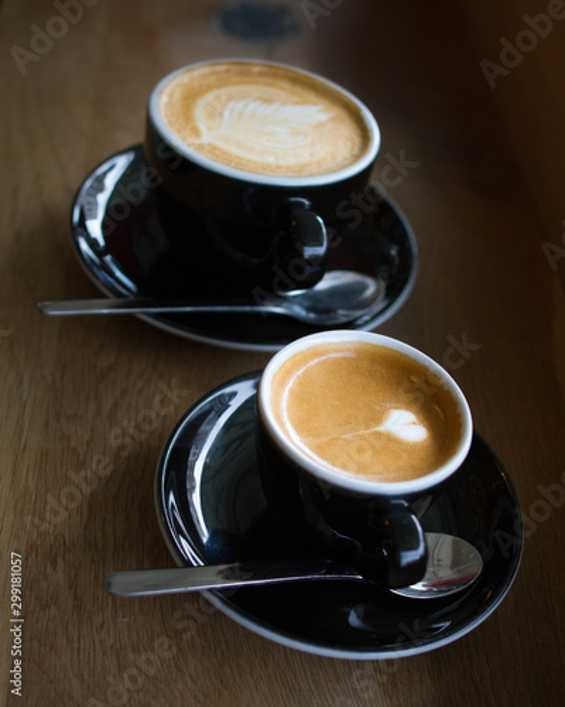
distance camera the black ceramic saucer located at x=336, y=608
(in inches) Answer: About 13.3 inches
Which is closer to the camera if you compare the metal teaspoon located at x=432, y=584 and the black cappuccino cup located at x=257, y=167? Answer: The metal teaspoon
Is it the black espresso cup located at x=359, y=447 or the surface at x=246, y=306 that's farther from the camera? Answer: The surface at x=246, y=306
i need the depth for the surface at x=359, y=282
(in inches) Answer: About 18.4 inches
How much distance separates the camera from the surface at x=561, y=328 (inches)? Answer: About 18.4 inches
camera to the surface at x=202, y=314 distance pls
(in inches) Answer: About 17.0 inches
